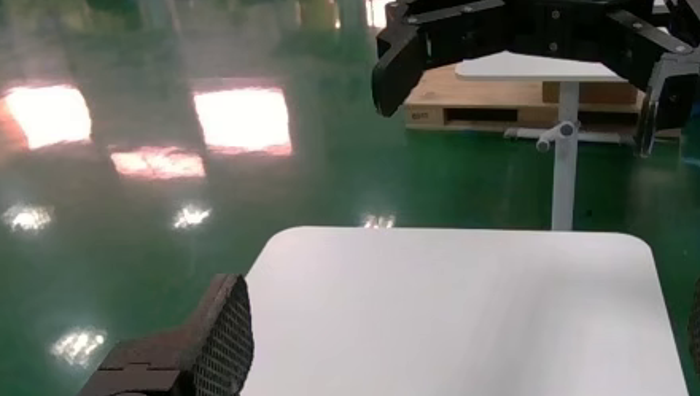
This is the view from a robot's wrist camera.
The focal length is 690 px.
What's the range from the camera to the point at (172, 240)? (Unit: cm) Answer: 229.3 centimetres
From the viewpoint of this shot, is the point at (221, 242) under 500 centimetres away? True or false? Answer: true
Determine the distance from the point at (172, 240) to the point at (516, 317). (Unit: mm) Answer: 1638 millimetres
